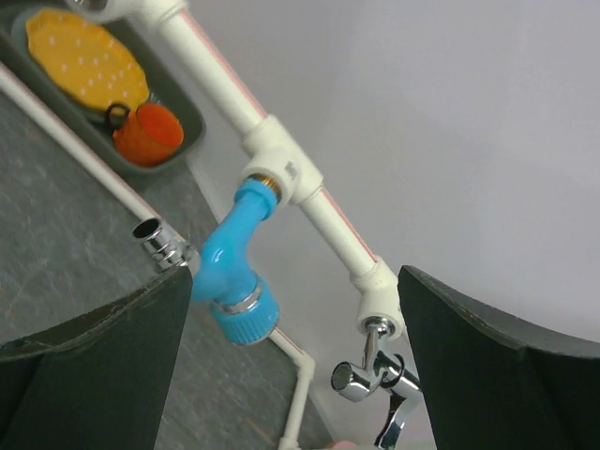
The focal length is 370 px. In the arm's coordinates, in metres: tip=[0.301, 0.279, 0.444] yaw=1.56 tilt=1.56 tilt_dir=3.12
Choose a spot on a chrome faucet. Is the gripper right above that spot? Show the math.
Chrome faucet: at (354, 383)
Going straight down, the gripper lands: left of the picture
Error right in the picture ≈ 0.127 m
Error up in the picture ≈ -0.005 m
Picture right, in the arm's axes = (cos(yaw), sin(yaw)) = (cos(1.56), sin(1.56)) = (0.011, 1.000)
Picture up, in the arm's axes = (-sin(yaw), cos(yaw)) = (-1.000, 0.011)
Move = error right × picture right + error up × picture up = 0.127 × (0.011, 1.000) + (-0.005) × (-1.000, 0.011) = (0.006, 0.127) m
Goal = tip + move = (0.301, 0.279) + (0.006, 0.127) = (0.307, 0.406) m
Length of the move = √(0.006² + 0.127²) = 0.127 m
Lined up (within 0.02 m)? 0.127 ≥ 0.02, so no
